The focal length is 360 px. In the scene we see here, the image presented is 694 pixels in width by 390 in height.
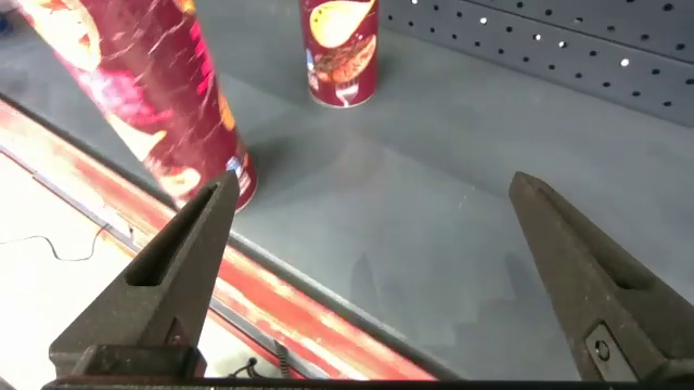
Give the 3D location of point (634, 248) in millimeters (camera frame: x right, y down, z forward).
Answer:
(210, 39, 256)

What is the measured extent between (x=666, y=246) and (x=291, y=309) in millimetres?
273

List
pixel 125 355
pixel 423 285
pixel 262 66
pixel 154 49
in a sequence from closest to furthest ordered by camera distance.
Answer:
pixel 125 355 < pixel 154 49 < pixel 423 285 < pixel 262 66

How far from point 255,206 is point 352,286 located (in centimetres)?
10.1

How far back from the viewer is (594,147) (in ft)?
1.017

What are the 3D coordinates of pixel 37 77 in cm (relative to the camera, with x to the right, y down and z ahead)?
(-33.1, -12.7, 38.3)

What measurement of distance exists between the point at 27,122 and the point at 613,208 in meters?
0.527

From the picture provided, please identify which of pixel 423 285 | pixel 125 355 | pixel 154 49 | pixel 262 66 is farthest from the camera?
pixel 262 66

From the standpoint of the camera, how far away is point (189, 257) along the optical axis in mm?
86

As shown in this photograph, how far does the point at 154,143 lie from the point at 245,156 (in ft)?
0.230

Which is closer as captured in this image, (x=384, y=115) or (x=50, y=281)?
(x=384, y=115)

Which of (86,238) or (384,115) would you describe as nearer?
(384,115)

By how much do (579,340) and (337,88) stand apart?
10.95 inches

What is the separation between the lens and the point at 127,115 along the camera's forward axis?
17.8 cm

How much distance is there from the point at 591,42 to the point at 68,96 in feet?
1.654

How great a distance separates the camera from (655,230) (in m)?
0.264

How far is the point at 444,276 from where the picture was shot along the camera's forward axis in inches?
9.70

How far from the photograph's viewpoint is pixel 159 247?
0.281 ft

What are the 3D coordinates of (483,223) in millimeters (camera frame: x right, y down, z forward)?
(104, 22, 269)

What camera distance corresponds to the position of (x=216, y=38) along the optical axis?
0.416m

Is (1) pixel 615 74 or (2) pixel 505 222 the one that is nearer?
(2) pixel 505 222

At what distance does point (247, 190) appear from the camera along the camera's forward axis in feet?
0.899

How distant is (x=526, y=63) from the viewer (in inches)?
13.87
